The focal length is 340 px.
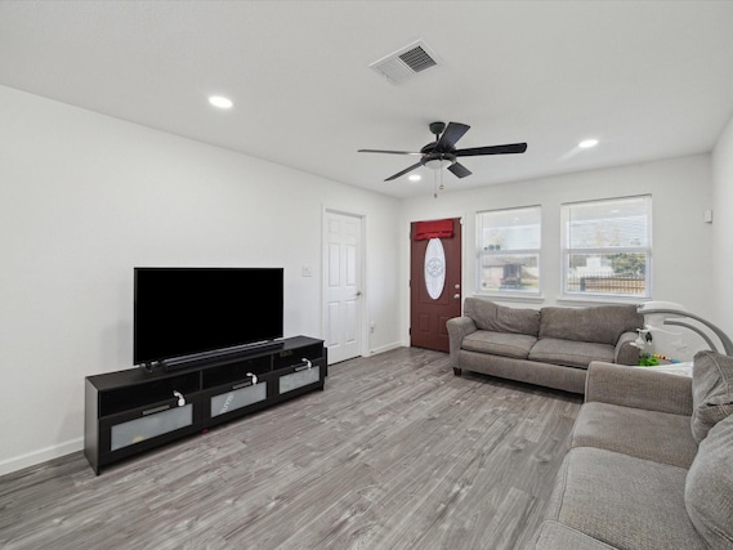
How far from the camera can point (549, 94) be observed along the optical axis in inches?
91.9

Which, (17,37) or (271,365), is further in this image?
(271,365)

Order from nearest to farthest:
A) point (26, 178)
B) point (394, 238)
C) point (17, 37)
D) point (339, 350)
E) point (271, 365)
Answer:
point (17, 37) → point (26, 178) → point (271, 365) → point (339, 350) → point (394, 238)

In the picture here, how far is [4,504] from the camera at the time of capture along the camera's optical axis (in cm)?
207

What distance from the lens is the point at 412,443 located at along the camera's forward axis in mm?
2572

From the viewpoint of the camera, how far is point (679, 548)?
0.92 m

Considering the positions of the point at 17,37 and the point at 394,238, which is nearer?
the point at 17,37

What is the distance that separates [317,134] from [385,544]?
10.0 ft

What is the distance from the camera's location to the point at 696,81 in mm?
2128

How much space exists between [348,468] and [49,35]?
10.0ft

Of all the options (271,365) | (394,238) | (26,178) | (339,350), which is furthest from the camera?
(394,238)

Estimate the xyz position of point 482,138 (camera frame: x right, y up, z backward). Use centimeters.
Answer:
(110, 129, -310)

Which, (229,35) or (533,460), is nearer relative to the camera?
(229,35)

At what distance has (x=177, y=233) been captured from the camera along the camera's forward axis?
3211 millimetres

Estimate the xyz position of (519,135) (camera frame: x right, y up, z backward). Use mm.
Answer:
(1441, 1299, -3054)

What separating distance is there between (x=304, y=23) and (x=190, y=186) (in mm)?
2127

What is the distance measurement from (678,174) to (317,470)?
4672mm

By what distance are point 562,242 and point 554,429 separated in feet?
8.29

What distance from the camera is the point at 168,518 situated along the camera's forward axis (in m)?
1.89

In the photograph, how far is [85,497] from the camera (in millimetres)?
2095

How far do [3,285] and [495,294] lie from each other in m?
4.99

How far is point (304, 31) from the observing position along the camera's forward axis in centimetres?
180

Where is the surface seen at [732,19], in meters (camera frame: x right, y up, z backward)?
(1.85, 1.29, -1.59)
